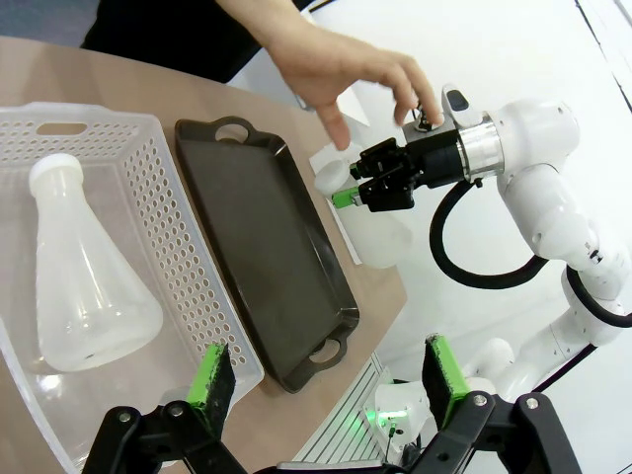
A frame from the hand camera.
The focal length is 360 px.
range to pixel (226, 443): 33.9cm
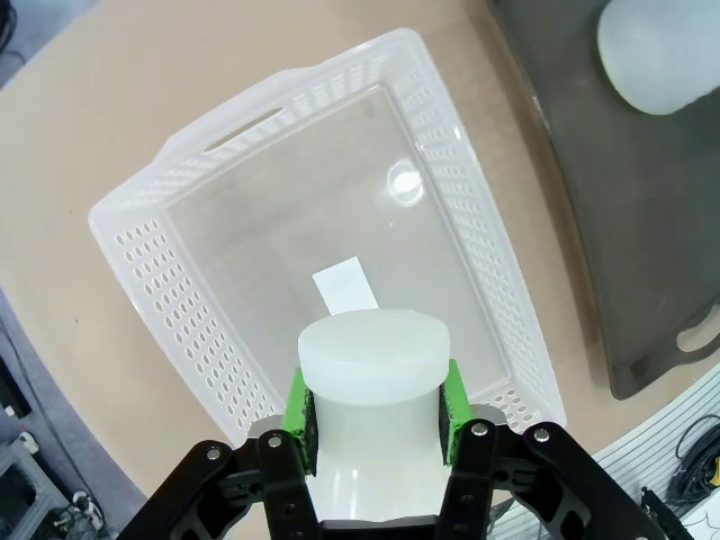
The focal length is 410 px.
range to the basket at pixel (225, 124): 19.5cm
